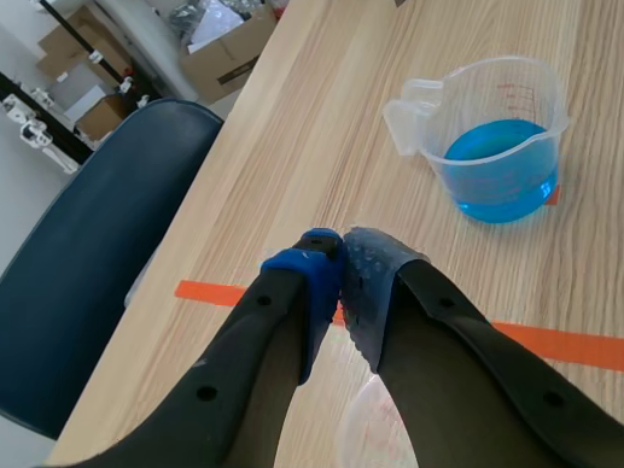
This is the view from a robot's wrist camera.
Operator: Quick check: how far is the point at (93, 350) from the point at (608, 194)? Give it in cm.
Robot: It's about 53.1 cm.
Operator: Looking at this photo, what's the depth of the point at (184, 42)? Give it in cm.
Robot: Roughly 222.6 cm from the viewpoint.
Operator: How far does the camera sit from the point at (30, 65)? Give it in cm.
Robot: 216.3 cm.
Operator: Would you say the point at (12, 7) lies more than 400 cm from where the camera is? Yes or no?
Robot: No.
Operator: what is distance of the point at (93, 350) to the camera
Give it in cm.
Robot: The point at (93, 350) sits about 54.1 cm away.
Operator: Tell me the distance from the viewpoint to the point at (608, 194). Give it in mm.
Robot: It's about 330 mm away.
